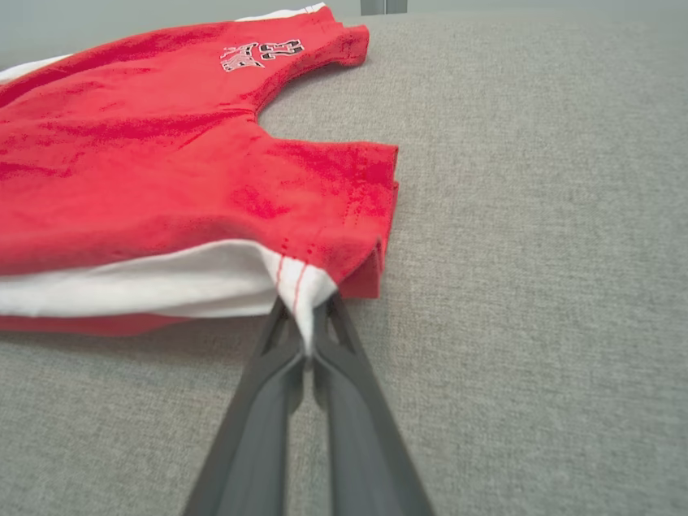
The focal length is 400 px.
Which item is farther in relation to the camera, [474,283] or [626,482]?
[474,283]

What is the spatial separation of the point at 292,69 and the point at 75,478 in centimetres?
22.4

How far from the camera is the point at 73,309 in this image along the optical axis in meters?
0.136

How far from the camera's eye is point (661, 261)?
0.492 feet

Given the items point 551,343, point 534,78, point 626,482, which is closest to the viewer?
point 626,482

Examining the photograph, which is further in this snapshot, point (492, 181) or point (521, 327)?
point (492, 181)

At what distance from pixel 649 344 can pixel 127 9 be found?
2.546ft

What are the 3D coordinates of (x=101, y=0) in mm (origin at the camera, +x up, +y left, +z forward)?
(420, 390, 590)

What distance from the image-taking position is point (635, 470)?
114 millimetres

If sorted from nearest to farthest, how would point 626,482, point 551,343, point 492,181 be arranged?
point 626,482, point 551,343, point 492,181

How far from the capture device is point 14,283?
0.146 meters

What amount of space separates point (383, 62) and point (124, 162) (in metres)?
0.167

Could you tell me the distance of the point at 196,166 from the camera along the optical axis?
0.182m

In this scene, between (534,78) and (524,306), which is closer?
(524,306)

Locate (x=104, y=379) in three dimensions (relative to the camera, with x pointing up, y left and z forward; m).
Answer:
(-0.045, 0.087, 0.134)

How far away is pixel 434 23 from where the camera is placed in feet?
0.967

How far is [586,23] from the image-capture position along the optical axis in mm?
276

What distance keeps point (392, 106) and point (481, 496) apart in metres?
0.180

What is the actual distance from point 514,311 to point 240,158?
127mm

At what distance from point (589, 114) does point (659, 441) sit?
0.151 meters

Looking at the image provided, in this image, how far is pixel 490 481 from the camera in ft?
0.372

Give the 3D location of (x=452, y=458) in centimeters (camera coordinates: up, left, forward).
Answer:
(-5.7, -3.1, 11.7)

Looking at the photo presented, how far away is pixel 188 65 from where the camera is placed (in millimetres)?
241
